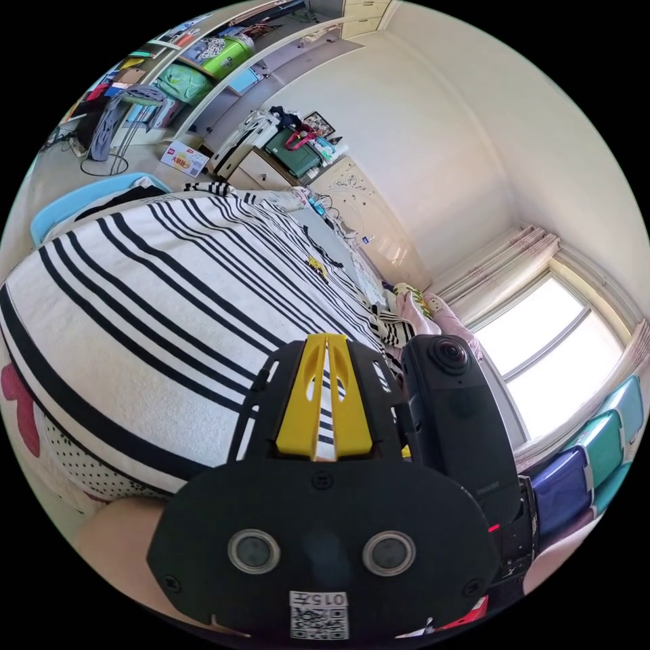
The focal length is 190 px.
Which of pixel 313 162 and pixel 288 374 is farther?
pixel 313 162

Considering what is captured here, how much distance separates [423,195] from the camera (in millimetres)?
1699

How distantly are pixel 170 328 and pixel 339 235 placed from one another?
5.452 feet

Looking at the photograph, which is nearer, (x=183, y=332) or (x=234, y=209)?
(x=183, y=332)

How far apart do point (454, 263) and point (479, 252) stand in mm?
404

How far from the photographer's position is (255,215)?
0.374 m

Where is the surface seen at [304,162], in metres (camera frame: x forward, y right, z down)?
(1.293, -0.209, -1.499)

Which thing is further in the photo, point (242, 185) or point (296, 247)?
point (242, 185)

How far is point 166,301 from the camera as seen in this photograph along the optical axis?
0.120 m

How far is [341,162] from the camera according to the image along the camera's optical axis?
148.4 centimetres

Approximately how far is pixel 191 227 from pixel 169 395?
231 millimetres

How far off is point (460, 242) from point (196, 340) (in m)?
2.911

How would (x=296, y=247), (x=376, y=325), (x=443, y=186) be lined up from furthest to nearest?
1. (x=443, y=186)
2. (x=376, y=325)
3. (x=296, y=247)

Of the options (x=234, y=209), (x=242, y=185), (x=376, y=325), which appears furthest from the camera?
(x=242, y=185)

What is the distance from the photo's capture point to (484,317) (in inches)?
69.43

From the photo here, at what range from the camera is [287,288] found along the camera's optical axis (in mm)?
300

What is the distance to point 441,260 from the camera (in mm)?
2210

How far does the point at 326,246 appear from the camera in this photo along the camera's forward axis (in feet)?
2.508

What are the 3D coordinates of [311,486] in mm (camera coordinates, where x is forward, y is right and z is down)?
(44, -5, 45)

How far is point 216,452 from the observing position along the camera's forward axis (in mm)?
95

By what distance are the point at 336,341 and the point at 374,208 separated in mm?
2240

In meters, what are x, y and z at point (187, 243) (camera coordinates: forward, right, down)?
(0.170, -0.161, -0.101)

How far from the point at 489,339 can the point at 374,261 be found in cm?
166.4
